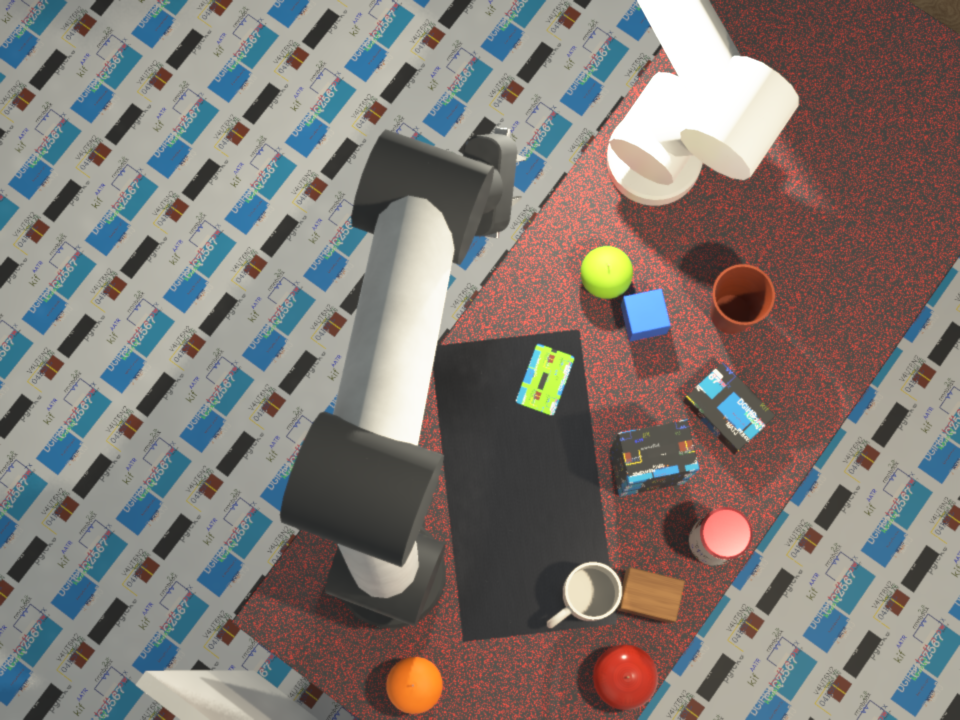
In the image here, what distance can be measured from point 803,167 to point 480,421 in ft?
1.878

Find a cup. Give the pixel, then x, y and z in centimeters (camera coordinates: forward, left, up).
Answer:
(741, 298), at (216.7, -35.7, 8.4)

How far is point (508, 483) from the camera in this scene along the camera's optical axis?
2.125 metres

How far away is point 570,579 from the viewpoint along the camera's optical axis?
6.876ft

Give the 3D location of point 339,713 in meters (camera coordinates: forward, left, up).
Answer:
(2.668, 0.236, -0.593)

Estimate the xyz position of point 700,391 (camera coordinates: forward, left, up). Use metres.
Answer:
(2.106, -0.292, -0.042)

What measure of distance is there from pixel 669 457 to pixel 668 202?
1.319 ft

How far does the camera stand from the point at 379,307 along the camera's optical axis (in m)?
1.539

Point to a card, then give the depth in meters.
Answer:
(545, 379), 2.151 meters

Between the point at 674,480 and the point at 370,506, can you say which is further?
the point at 674,480

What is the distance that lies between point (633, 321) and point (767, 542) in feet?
2.494

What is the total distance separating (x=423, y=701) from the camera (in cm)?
201.3

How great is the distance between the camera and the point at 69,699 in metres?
2.676

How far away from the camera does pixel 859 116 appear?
2219 mm

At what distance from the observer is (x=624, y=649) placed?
6.637 feet

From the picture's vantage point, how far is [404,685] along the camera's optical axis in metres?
2.012

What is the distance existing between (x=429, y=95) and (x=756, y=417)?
1059 millimetres

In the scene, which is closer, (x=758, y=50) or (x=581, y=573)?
(x=581, y=573)

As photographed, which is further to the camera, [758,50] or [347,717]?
[347,717]
